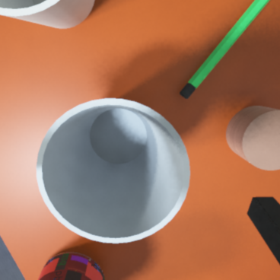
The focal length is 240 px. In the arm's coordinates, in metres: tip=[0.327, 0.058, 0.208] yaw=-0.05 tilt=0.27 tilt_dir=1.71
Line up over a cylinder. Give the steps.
Cylinder: at (267, 137)
Going straight down, the gripper lands at: (123, 139)
Offset right in the picture ≈ 0.105 m
Offset up in the picture ≈ 0.009 m
Picture right, in the arm's axes = (cos(yaw), sin(yaw)) = (cos(-0.05), sin(-0.05)) = (0.999, -0.050)
Picture up, in the arm's axes = (-sin(yaw), cos(yaw)) = (0.050, 0.999)
Move = offset right × picture right + offset up × picture up = 0.105 × (0.999, -0.050) + 0.009 × (0.050, 0.999) = (0.105, 0.004) m
Target = tip + move = (0.327, 0.058) + (0.105, 0.004) = (0.432, 0.062) m
Distance to move = √(0.105² + 0.004²) = 0.105 m
Lined up already (within 0.02 m)? 0.105 ≥ 0.02, so no
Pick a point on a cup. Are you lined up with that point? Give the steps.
Cup: at (112, 170)
Going straight down, the gripper lands at: (123, 139)
Offset right in the picture ≈ -0.009 m
Offset up in the picture ≈ -0.023 m
Picture right, in the arm's axes = (cos(yaw), sin(yaw)) = (cos(-0.05), sin(-0.05)) = (0.999, -0.050)
Picture up, in the arm's axes = (-sin(yaw), cos(yaw)) = (0.050, 0.999)
Move = offset right × picture right + offset up × picture up = -0.009 × (0.999, -0.050) + (-0.023) × (0.050, 0.999) = (-0.010, -0.023) m
Target = tip + move = (0.327, 0.058) + (-0.010, -0.023) = (0.317, 0.035) m
Distance to move = √((-0.010)² + (-0.023)²) = 0.025 m
Lined up (within 0.02 m)? 0.025 ≥ 0.02, so no
